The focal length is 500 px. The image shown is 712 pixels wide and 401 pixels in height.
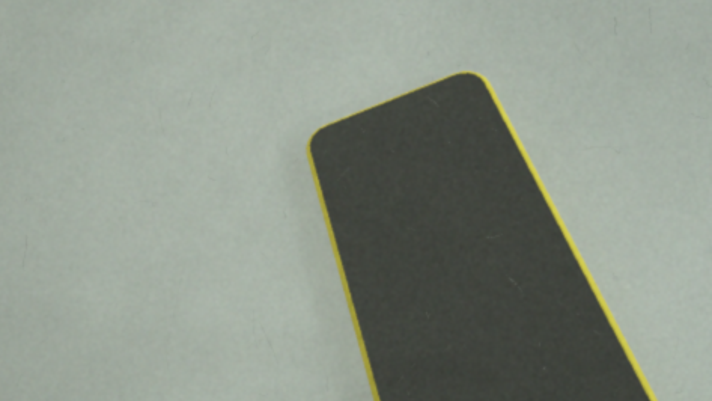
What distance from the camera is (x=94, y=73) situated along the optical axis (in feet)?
0.78

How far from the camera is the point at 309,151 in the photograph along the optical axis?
0.582ft

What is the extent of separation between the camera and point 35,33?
0.867ft

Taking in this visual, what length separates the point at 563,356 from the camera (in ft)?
0.42

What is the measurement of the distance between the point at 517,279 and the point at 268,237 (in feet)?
0.28

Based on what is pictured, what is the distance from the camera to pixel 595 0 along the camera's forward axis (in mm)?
184

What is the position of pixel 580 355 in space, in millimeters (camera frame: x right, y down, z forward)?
(58, 40, 129)

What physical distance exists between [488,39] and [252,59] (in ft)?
0.32

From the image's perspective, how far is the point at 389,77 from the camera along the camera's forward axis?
0.19 metres

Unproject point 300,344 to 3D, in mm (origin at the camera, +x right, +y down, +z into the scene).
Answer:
(-18, 46, 157)

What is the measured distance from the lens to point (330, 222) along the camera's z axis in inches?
6.42

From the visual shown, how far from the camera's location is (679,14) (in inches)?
6.83

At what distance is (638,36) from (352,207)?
11.4cm
